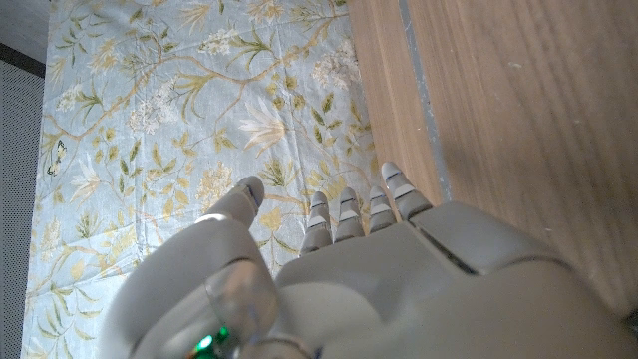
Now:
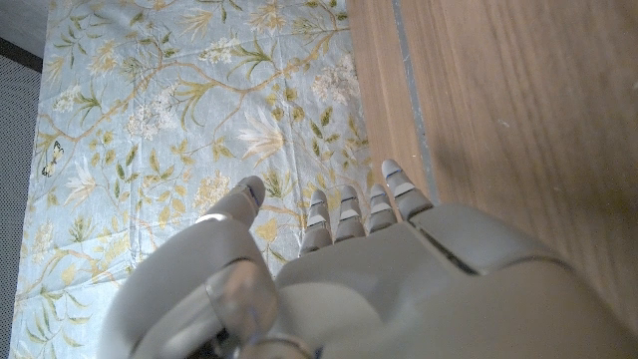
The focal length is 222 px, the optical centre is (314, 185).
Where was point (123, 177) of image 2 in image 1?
[126, 172]
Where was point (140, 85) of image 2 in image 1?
[140, 80]
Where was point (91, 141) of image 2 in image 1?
[94, 138]
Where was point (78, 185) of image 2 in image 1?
[82, 183]
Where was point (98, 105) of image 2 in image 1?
[99, 102]
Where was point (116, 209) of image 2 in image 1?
[121, 204]
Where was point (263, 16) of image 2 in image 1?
[261, 6]
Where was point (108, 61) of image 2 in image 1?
[108, 58]
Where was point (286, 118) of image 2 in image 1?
[287, 106]
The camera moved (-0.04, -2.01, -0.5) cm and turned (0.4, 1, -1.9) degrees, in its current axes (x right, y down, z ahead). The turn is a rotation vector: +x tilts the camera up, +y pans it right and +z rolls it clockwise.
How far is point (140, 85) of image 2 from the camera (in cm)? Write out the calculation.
Same point in image 1: (140, 80)
Lens distortion: small, but non-square pixels can throw off triangulation
Depth by eye ≈ 53.3 cm
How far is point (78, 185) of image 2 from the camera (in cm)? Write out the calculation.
Same point in image 1: (82, 183)
Lens distortion: small
Corrected for the turn = (82, 183) rotated by (-0.4, -1, 1.9) degrees = (74, 177)
Shift in y = 177 - 185 = -8 px, too small to triangulate
Depth by eye ≈ 50.6 cm
